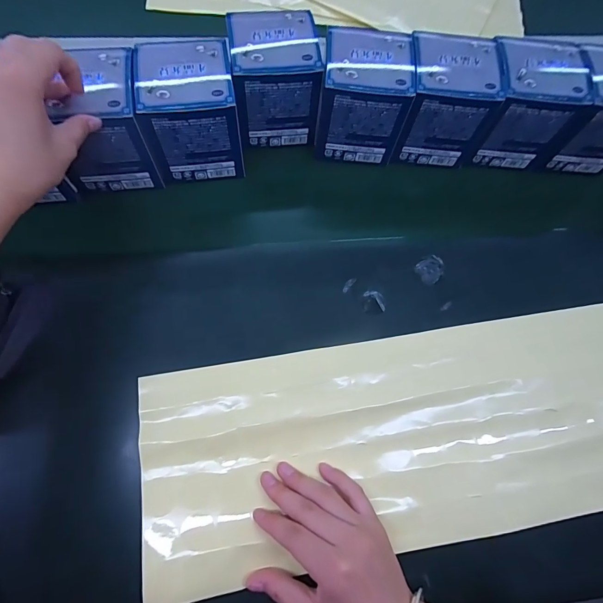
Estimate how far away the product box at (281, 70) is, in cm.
36.4
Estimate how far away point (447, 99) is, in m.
0.33
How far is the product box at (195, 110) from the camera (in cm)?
34.6
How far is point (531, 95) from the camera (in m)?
0.33
